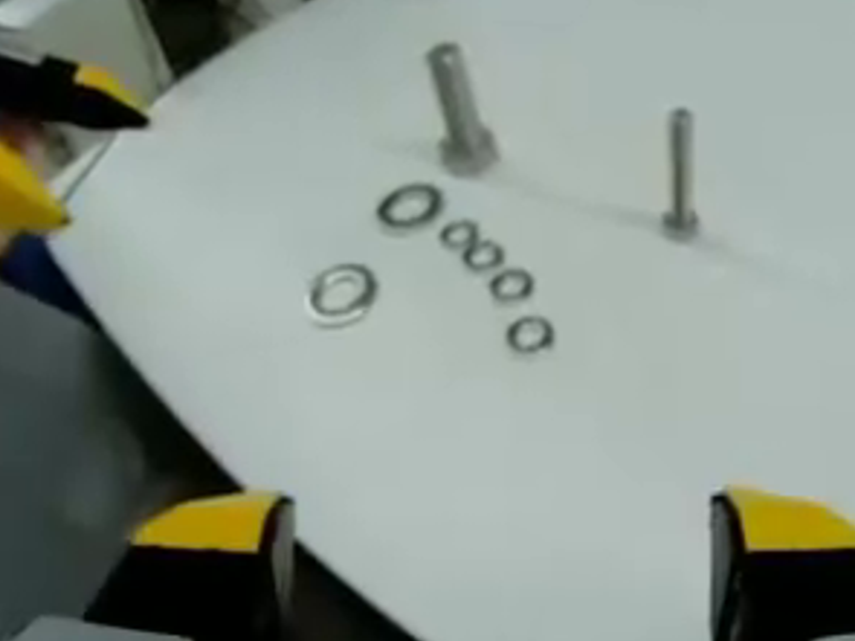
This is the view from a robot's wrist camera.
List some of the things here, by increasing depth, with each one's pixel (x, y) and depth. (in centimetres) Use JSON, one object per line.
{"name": "metal washer", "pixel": [528, 335], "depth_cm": 24.2}
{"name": "silver metal bolt", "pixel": [679, 221], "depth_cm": 26.0}
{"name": "metal washer", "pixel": [508, 285], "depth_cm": 26.5}
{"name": "metal washer", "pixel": [323, 308], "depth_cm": 27.8}
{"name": "metal washer", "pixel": [407, 207], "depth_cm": 31.9}
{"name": "silver metal bolt", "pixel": [468, 149], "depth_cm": 32.4}

